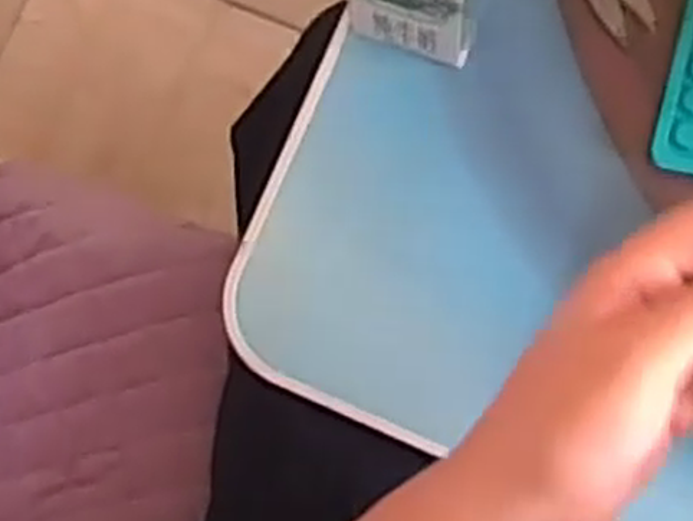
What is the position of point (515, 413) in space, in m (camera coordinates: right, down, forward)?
(0.051, 0.047, 0.350)

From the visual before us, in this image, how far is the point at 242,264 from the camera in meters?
0.530

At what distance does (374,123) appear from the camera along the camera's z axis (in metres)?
0.528

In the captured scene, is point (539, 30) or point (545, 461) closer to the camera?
point (545, 461)

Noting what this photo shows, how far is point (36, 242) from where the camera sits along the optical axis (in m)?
0.627

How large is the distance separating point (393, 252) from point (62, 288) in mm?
206

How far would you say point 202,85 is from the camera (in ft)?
3.521

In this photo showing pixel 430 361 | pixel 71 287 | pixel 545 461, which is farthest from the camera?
pixel 71 287

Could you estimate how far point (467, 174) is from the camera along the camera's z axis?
52.8 centimetres

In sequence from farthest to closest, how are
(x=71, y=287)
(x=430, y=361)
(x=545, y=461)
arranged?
(x=71, y=287) > (x=430, y=361) > (x=545, y=461)

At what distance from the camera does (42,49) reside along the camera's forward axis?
3.517ft

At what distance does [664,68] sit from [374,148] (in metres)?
0.135

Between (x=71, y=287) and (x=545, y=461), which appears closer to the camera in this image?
(x=545, y=461)

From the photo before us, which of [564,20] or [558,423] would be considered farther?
[564,20]

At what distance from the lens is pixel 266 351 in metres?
0.511

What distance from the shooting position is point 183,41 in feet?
3.513

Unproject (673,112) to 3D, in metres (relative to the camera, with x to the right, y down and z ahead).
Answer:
(0.144, -0.065, 0.517)

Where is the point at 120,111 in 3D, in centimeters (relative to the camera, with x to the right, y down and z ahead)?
(-21.5, -14.1, 107.8)

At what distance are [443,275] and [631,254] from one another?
0.165 m

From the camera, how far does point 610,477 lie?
1.140ft

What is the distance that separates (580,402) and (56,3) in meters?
0.860

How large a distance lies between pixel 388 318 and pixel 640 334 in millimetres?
188

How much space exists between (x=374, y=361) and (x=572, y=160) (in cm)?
13.0
